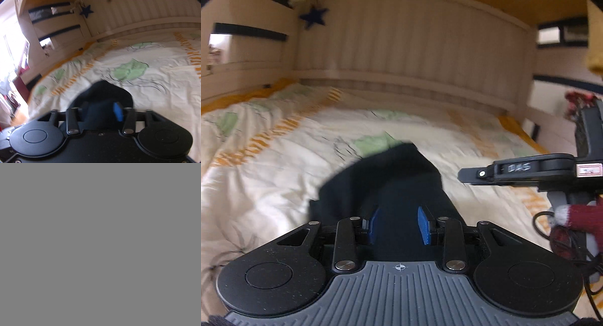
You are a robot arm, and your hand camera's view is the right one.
Seen from the camera, the white duvet at pixel (275, 163) lies at a depth of 40 centimeters.
Between pixel (520, 82) and pixel (331, 15), the lens is nearest to pixel (331, 15).
Seen from the camera, of pixel (294, 62) and pixel (253, 75) the further one is pixel (294, 62).
When pixel (424, 31) and pixel (374, 142) are compared by camera distance, the farther is pixel (424, 31).
